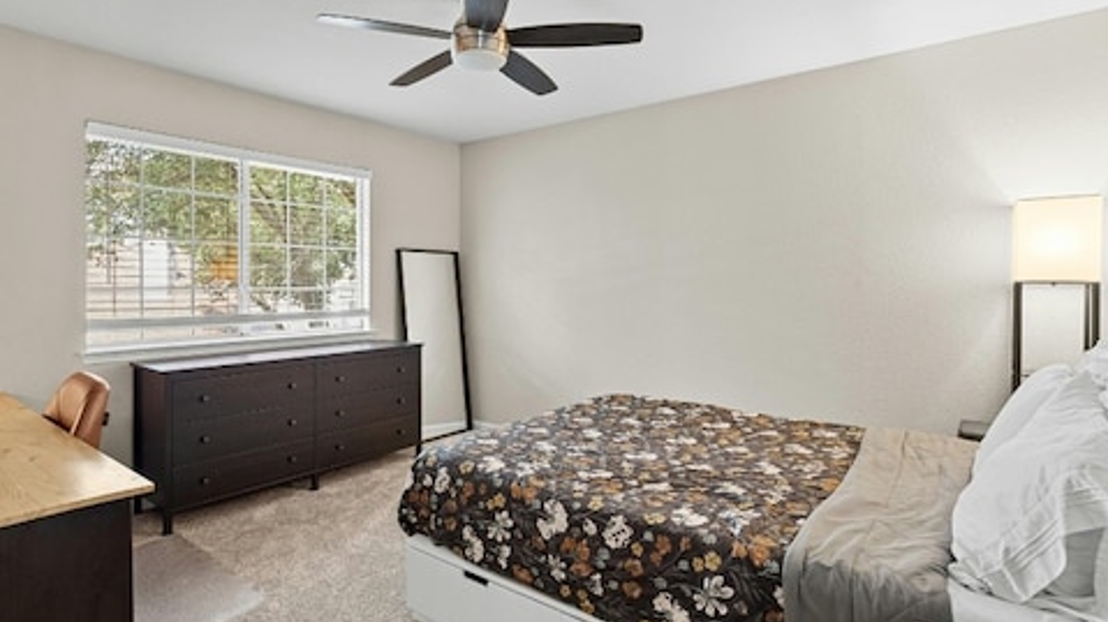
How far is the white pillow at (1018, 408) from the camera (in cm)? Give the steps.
Edges: (1071, 366), (974, 464)
Actual span ≈ 41.5 cm
Span in pixels = √((1071 - 974)² + (464 - 366)²) = 138 px
Focal length ≈ 630 px
Depth = focal length × actual span / span in pixels = 630 × 41.5 / 138 = 189.5 cm
